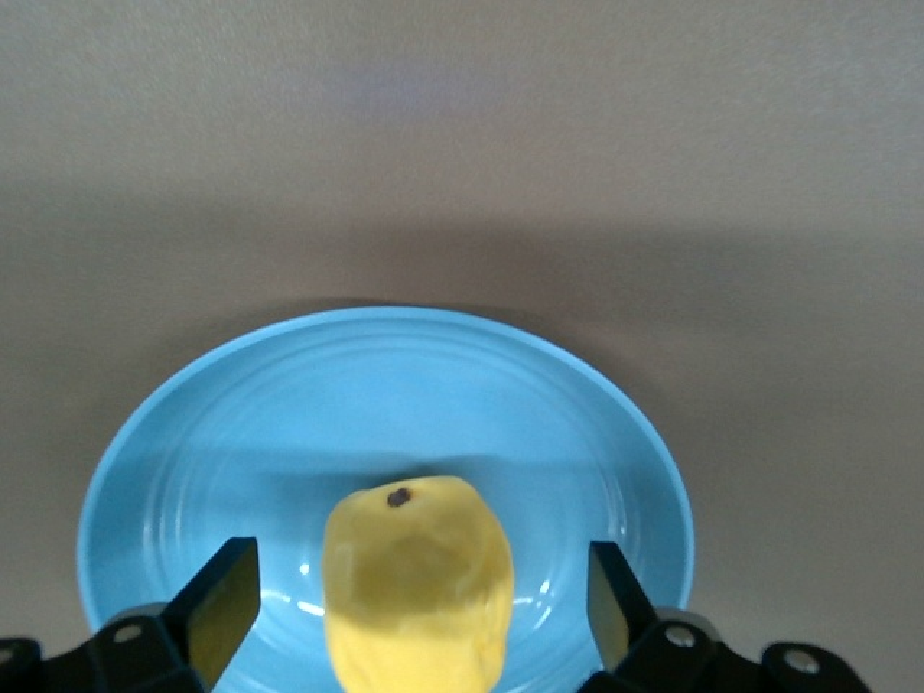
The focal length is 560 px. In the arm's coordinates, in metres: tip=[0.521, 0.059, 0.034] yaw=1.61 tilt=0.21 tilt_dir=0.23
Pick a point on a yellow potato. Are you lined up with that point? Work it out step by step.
Yellow potato: pixel (416, 579)
Where the gripper would land: (428, 552)
Gap right in the picture ≈ -0.004 m
Gap up in the picture ≈ -0.001 m
Picture right, in the arm's axes = (cos(yaw), sin(yaw)) = (cos(1.61), sin(1.61)) = (-0.039, 0.999)
Picture up, in the arm's axes = (-sin(yaw), cos(yaw)) = (-0.999, -0.039)
Move = gap right × picture right + gap up × picture up = -0.004 × (-0.039, 0.999) + (-0.001) × (-0.999, -0.039) = (0.001, -0.004) m
New position = tip + move = (0.521, 0.059) + (0.001, -0.004) = (0.522, 0.055) m
Distance to move = √(0.001² + (-0.004)²) = 0.004 m
Lined up (within 0.02 m)? 0.004 < 0.02, so yes
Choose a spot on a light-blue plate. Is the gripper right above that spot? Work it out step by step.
Light-blue plate: pixel (290, 419)
Where the gripper would land: (428, 552)
Gap right in the picture ≈ -0.045 m
Gap up in the picture ≈ 0.029 m
Picture right, in the arm's axes = (cos(yaw), sin(yaw)) = (cos(1.61), sin(1.61)) = (-0.039, 0.999)
Picture up, in the arm's axes = (-sin(yaw), cos(yaw)) = (-0.999, -0.039)
Move = gap right × picture right + gap up × picture up = -0.045 × (-0.039, 0.999) + 0.029 × (-0.999, -0.039) = (-0.027, -0.046) m
New position = tip + move = (0.521, 0.059) + (-0.027, -0.046) = (0.494, 0.013) m
Distance to move = √((-0.027)² + (-0.046)²) = 0.053 m
Lined up (within 0.02 m)? 0.053 ≥ 0.02, so no
